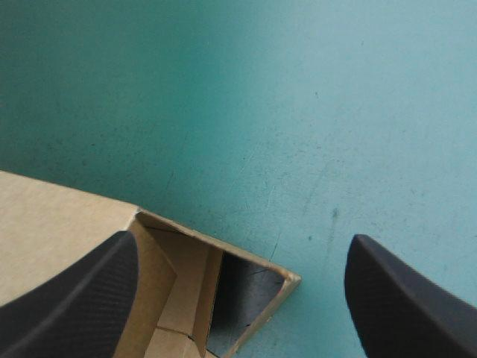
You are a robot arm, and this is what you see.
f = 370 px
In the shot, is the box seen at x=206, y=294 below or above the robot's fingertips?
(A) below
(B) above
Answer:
A
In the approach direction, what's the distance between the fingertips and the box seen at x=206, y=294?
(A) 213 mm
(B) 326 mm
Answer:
A
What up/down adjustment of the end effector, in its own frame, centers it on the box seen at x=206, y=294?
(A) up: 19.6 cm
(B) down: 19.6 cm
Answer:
B
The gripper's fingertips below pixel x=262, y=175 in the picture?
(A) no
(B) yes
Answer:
B
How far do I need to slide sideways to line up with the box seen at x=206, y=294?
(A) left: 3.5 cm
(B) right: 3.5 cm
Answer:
A
